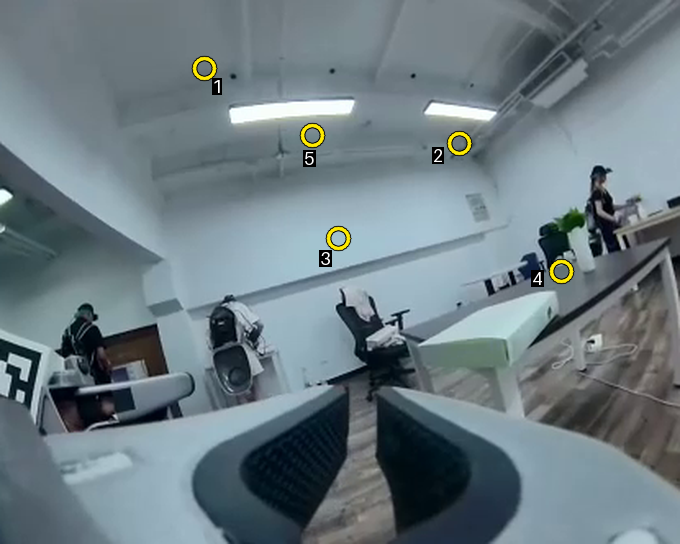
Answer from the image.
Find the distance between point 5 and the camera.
3.37m
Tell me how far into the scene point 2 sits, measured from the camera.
3.92m
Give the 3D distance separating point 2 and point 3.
2.90m
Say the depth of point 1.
1.93m
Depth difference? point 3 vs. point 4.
2.51m
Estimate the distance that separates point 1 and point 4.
3.51m
